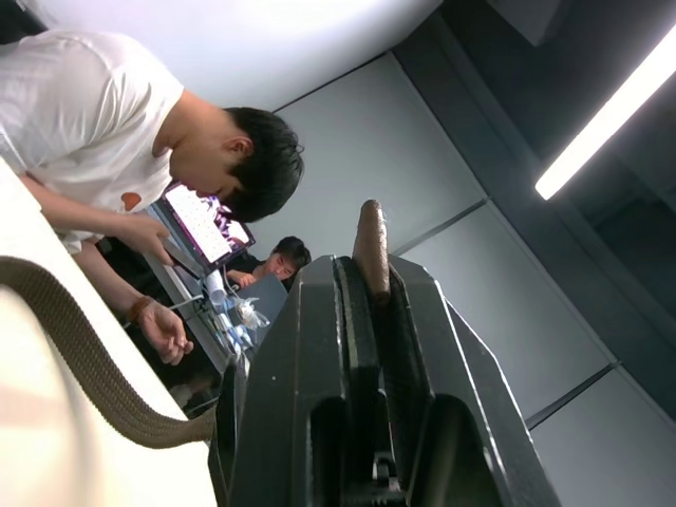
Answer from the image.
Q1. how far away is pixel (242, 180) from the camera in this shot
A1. About 809 mm.

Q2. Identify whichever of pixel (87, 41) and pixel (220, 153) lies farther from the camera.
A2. I'd go with pixel (220, 153).

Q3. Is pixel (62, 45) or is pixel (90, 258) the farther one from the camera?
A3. Pixel (90, 258), it's more distant.

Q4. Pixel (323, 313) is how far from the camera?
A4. It's roughly 66 mm from the lens.

